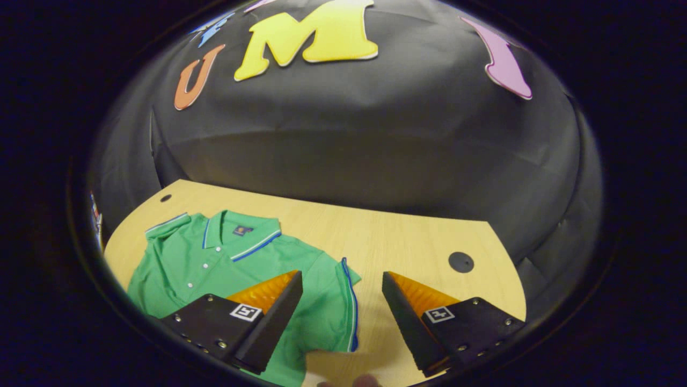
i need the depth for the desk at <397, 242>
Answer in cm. 27.1 centimetres
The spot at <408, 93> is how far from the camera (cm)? 22.6 centimetres
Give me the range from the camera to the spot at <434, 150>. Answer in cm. 27.3 centimetres
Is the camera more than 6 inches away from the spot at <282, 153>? yes
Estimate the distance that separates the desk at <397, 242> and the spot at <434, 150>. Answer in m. 0.198 metres
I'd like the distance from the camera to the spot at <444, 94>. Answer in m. 0.207 metres
